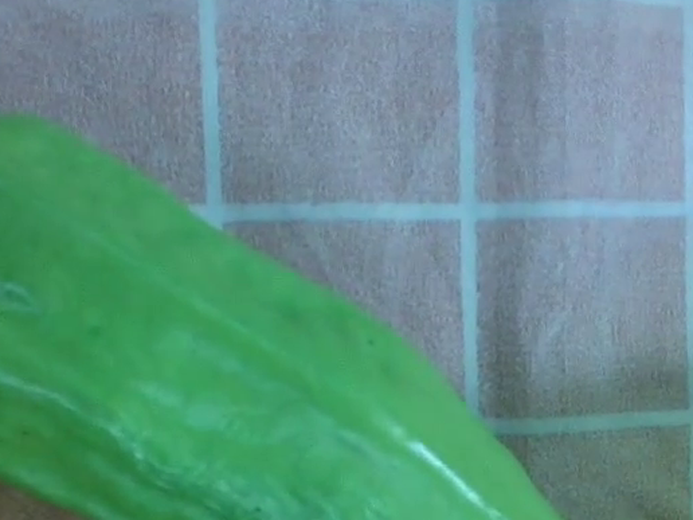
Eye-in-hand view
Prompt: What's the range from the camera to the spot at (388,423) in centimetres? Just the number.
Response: 17.5

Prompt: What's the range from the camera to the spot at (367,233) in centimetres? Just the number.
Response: 21.8

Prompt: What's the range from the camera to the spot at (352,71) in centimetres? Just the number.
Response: 21.9

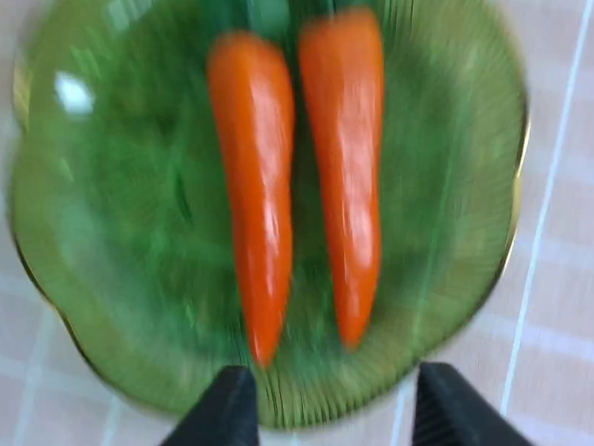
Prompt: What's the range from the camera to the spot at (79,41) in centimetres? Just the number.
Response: 33.7

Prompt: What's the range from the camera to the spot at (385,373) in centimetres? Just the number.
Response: 28.5

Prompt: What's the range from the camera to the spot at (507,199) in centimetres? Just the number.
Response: 30.2

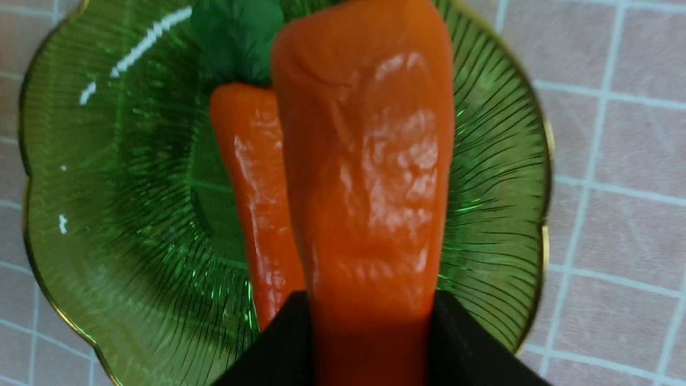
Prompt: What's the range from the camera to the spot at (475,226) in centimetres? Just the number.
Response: 22.6

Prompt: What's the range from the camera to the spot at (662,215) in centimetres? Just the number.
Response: 21.2

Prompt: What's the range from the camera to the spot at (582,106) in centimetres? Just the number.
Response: 21.5

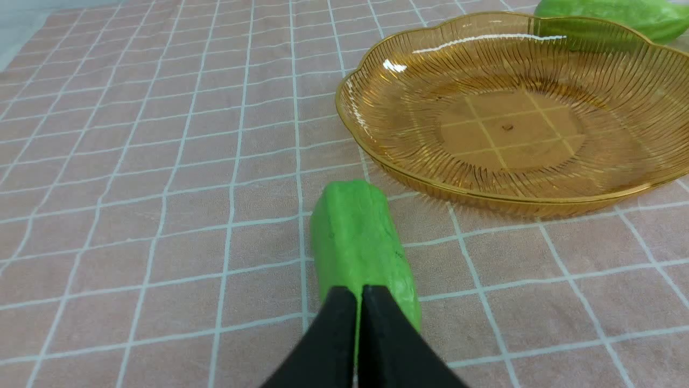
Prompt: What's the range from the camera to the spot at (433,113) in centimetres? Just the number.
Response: 36.7

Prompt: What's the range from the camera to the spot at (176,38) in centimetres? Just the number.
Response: 54.5

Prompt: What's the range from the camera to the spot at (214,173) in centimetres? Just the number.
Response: 35.2

